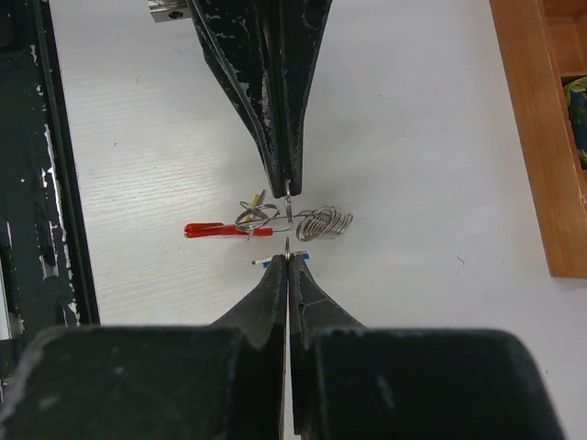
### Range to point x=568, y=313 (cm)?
32.5

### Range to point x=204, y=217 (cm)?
29.2

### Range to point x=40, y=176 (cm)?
27.7

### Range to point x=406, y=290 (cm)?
30.7

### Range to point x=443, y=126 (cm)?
33.0

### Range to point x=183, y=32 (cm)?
30.8

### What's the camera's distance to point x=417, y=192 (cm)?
31.9

